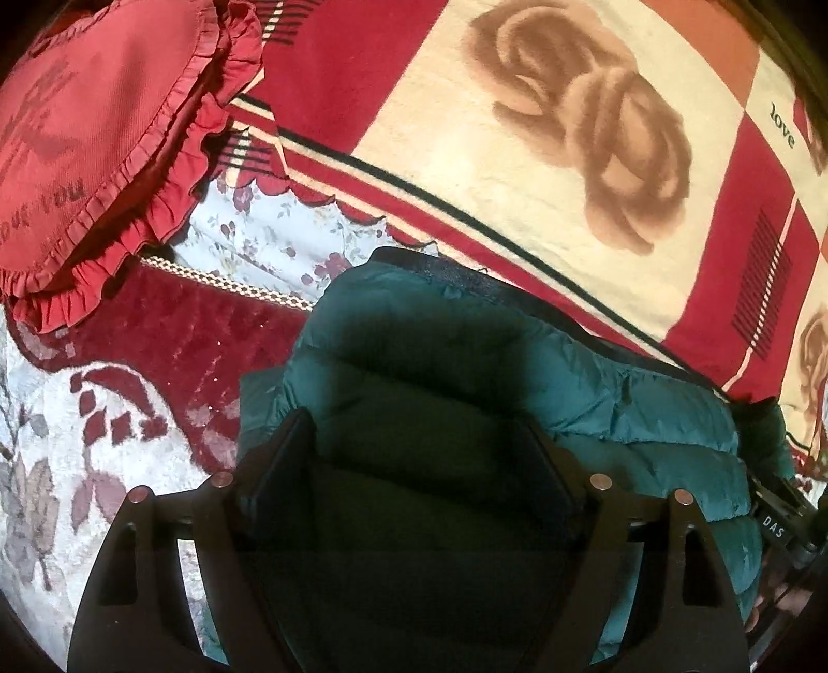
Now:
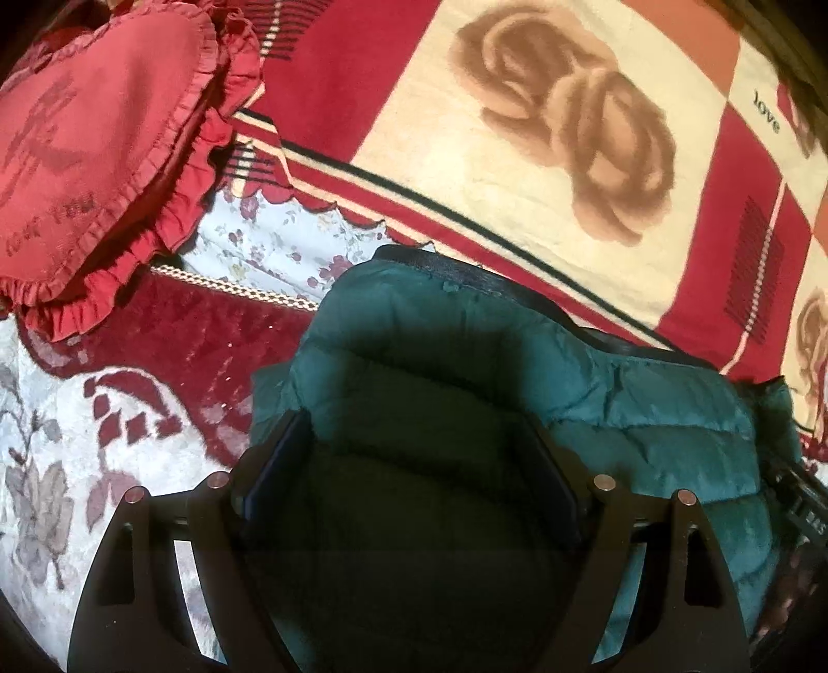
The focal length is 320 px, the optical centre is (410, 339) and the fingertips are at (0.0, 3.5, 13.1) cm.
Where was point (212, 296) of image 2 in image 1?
[203, 291]
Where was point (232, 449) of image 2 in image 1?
[218, 455]
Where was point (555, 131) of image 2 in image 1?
[569, 131]
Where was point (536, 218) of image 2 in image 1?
[546, 221]
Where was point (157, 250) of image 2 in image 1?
[146, 241]
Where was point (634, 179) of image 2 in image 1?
[649, 186]
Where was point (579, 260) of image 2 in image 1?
[589, 267]
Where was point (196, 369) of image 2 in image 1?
[184, 367]
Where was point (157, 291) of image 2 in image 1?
[146, 284]
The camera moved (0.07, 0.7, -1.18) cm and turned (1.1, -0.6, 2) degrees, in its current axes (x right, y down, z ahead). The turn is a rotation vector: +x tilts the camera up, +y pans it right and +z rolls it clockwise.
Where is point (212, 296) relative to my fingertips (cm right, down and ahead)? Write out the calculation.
In image 1: (203, 291)
Lens distortion: too large to triangulate
Depth ≈ 21.9 cm
Right of the camera ≈ -15.8 cm
Down from the camera ≈ -3.4 cm
From the fingertips = (right, down, depth) - fingertips = (-15.8, -3.4, 21.9) - (0.0, 3.5, 13.1) = (-15.8, -6.9, 8.8) cm
If I closed now, would that point be between the fingertips? no
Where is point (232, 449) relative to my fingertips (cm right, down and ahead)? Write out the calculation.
In image 1: (218, 455)
Lens distortion: too large to triangulate
Depth ≈ 15.9 cm
Right of the camera ≈ -10.4 cm
Down from the camera ≈ 6.4 cm
From the fingertips = (right, down, depth) - fingertips = (-10.4, 6.4, 15.9) - (0.0, 3.5, 13.1) = (-10.4, 2.9, 2.8) cm
If I closed now, would that point be between the fingertips? no
